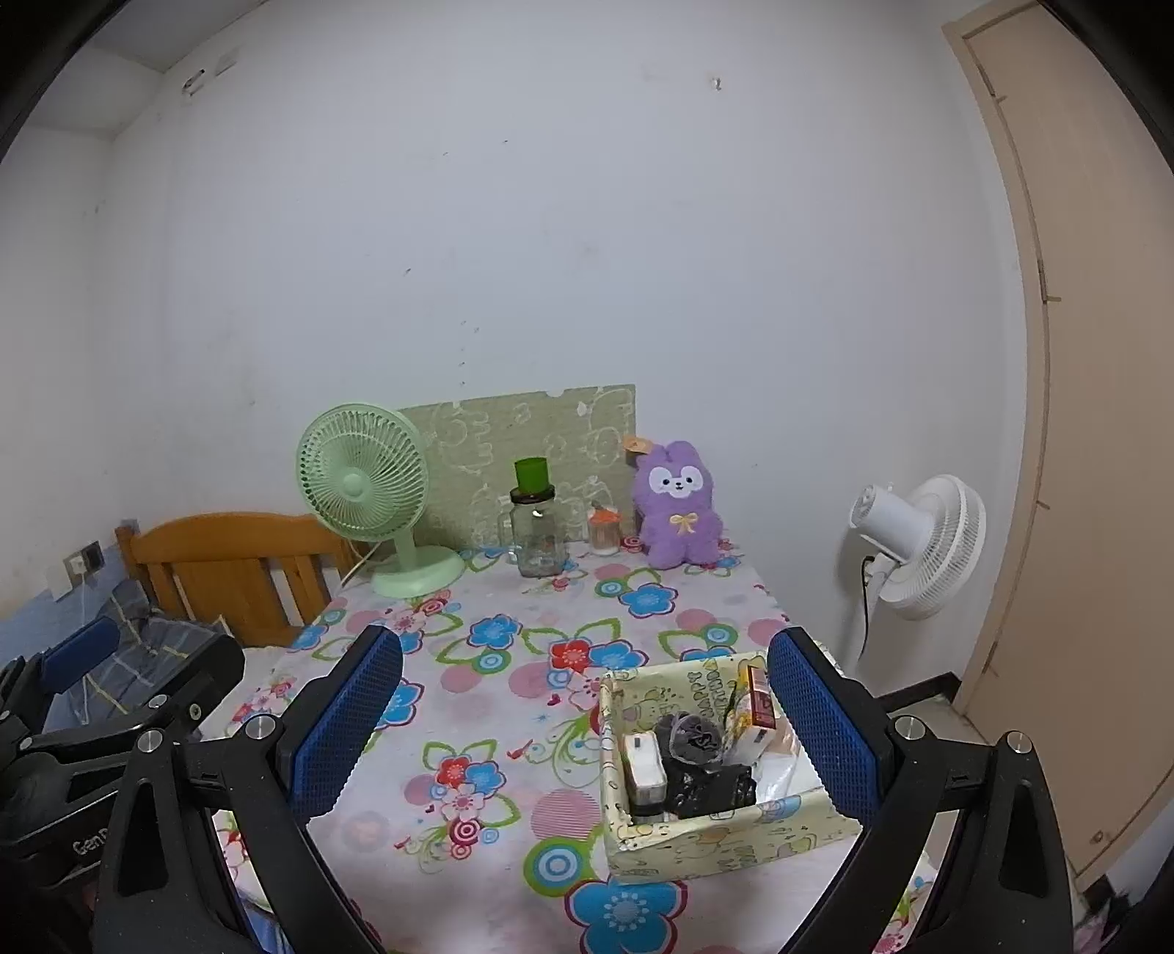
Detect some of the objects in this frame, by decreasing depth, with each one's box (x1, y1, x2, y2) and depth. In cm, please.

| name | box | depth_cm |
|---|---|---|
| wooden headboard | [116, 513, 356, 646] | 85.4 |
| small glass container | [587, 503, 622, 556] | 77.5 |
| purple plush toy | [632, 441, 723, 569] | 72.5 |
| small glass container | [499, 458, 566, 578] | 71.0 |
| white electric fan | [849, 475, 986, 626] | 64.0 |
| green electric fan | [296, 404, 464, 598] | 58.2 |
| small white box | [623, 732, 667, 806] | 26.7 |

